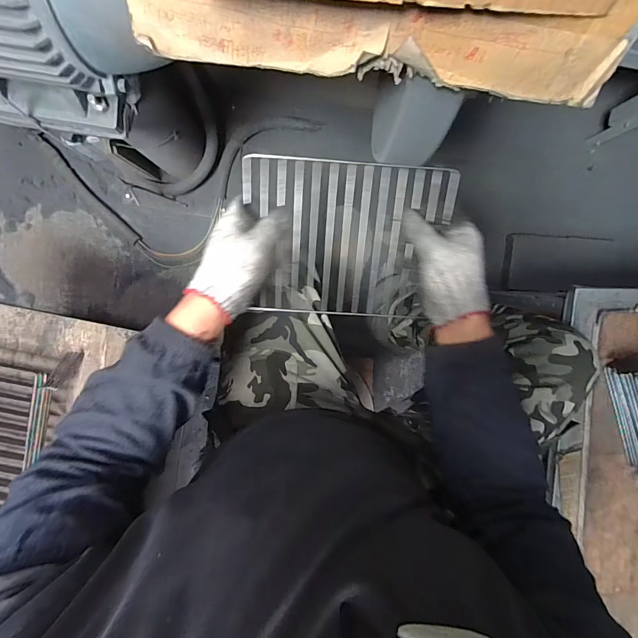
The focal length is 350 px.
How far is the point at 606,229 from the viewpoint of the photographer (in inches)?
38.73

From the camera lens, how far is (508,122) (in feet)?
3.374

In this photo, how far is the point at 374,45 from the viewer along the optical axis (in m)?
0.260

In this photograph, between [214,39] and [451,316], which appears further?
[451,316]

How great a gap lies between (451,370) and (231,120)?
859 millimetres

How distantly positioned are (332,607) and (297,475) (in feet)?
0.384

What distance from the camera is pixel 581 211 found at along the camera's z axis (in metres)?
1.015

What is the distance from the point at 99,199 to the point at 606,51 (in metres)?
1.051

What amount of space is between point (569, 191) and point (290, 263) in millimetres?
999

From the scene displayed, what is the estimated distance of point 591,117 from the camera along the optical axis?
0.932m

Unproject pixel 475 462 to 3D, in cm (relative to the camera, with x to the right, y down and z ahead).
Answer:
(17.9, 16.4, 40.6)

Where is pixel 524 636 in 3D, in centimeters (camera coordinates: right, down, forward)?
(13.9, 21.4, 23.9)

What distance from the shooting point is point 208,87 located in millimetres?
791

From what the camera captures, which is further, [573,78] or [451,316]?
[451,316]

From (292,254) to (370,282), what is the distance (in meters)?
0.106

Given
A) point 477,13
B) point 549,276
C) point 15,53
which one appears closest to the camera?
point 477,13

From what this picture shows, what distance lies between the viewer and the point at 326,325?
615 millimetres

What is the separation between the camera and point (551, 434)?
496mm

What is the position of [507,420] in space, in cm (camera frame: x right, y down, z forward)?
(21.3, 11.4, 39.8)

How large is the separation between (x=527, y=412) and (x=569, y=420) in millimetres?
61

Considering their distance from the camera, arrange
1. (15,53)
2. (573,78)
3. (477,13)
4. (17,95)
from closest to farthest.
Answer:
(477,13) < (573,78) < (15,53) < (17,95)

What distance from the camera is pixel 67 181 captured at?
929 mm

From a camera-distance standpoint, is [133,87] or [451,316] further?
[133,87]
